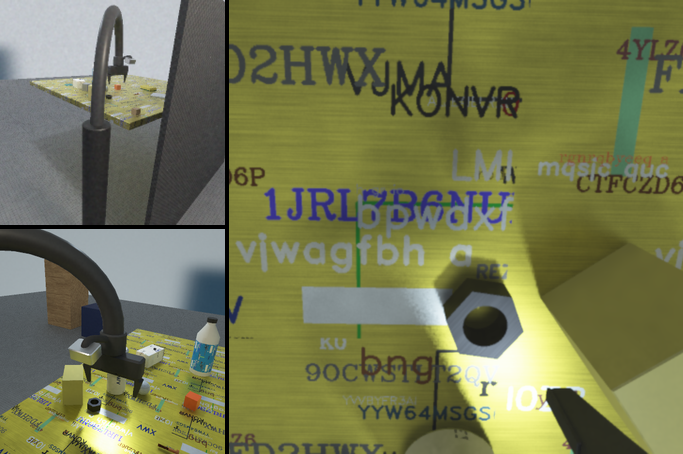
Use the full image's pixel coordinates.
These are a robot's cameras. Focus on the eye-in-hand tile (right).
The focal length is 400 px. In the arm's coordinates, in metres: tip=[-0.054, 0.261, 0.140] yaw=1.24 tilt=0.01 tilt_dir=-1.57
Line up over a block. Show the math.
Block: at (645, 345)
Going straight down, the gripper lands at: (384, 292)
Error right in the image ≈ 0.093 m
Error up in the image ≈ 0.007 m, after correcting for the viewing angle (in raw pixels, the point is below the landing spot)
Image right, in the arm's axes = (cos(yaw), sin(yaw)) = (cos(1.24), sin(1.24)) = (0.325, 0.946)
Image up, in the arm's axes = (-sin(yaw), cos(yaw)) = (-0.946, 0.325)
Move = error right * image right + error up * image up = 0.093 * (0.325, 0.946) + 0.007 * (-0.946, 0.325) = (0.024, 0.090) m
New position = tip + move = (-0.054, 0.261) + (0.024, 0.090) = (-0.030, 0.351) m
Length of the move = sqrt(0.024^2 + 0.090^2) = 0.093 m
Lined up to begin with (within 0.02 m)? 0.093 >= 0.02, so no
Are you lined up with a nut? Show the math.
Nut: at (487, 336)
Going straight down, the gripper lands at: (384, 292)
Error right in the image ≈ 0.050 m
Error up in the image ≈ -0.020 m
Image right, in the arm's axes = (cos(yaw), sin(yaw)) = (cos(1.24), sin(1.24)) = (0.325, 0.946)
Image up, in the arm's axes = (-sin(yaw), cos(yaw)) = (-0.946, 0.325)
Move = error right * image right + error up * image up = 0.050 * (0.325, 0.946) + (-0.020) * (-0.946, 0.325) = (0.035, 0.041) m
New position = tip + move = (-0.054, 0.261) + (0.035, 0.041) = (-0.019, 0.302) m
Length of the move = sqrt(0.035^2 + 0.041^2) = 0.054 m
Lined up (within 0.02 m)? 0.054 >= 0.02, so no
